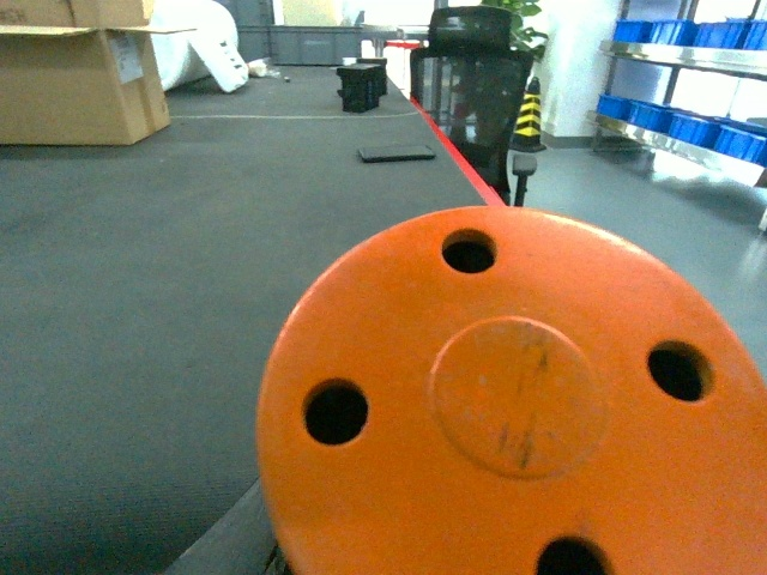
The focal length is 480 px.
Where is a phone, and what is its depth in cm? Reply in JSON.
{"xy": [390, 152], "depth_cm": 108.8}
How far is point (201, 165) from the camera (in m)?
1.022
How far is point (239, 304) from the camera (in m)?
0.548
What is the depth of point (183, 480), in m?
0.350
